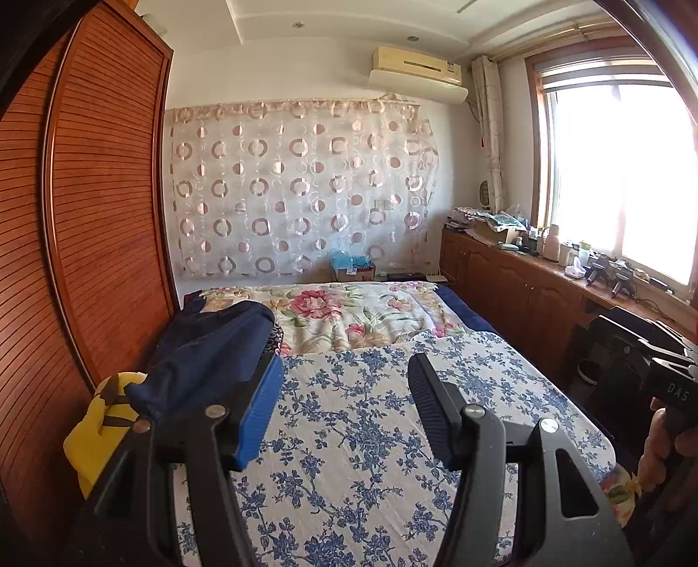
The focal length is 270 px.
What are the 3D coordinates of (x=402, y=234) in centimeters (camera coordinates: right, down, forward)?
(47.4, -46.3, 218.2)

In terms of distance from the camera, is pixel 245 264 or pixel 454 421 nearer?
pixel 454 421

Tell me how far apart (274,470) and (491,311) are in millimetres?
1813

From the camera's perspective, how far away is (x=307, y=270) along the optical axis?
2.161 m

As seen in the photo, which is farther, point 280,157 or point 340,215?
point 340,215

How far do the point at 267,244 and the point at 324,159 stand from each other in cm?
79.4

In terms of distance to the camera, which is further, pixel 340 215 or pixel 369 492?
pixel 340 215

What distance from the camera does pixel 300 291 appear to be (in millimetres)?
1441

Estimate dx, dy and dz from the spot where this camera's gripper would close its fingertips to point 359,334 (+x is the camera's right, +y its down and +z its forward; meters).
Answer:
(0.052, 0.143, 0.933)

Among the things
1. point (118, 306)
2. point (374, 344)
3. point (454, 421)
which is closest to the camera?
point (454, 421)

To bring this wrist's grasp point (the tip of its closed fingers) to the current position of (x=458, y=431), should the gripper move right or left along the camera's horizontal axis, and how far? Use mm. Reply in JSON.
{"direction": "right", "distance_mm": 34}

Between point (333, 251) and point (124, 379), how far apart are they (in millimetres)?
1845

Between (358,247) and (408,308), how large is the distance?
1.010 m

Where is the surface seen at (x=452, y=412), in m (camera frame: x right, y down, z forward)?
(0.034, 0.039, 0.074)

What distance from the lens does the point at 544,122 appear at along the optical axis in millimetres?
1267

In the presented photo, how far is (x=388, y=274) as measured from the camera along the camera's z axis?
223.8cm

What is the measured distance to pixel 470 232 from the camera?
74.57 inches

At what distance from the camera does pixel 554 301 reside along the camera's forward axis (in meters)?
1.147

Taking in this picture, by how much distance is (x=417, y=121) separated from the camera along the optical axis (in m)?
1.840

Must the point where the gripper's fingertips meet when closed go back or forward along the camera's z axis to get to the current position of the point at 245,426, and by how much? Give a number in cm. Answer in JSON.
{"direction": "back", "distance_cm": 6.1}

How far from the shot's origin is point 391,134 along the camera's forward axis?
6.101 feet

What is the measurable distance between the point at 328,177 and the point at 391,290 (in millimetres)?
1042

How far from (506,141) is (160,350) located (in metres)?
2.591

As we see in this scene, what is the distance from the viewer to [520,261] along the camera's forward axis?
140.0 cm

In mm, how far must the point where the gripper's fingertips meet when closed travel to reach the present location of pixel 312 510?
260

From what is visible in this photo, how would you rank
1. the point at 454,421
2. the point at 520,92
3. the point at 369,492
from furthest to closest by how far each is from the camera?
the point at 520,92 > the point at 369,492 > the point at 454,421

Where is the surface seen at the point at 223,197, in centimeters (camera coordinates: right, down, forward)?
(-93.4, -70.0, 180.7)
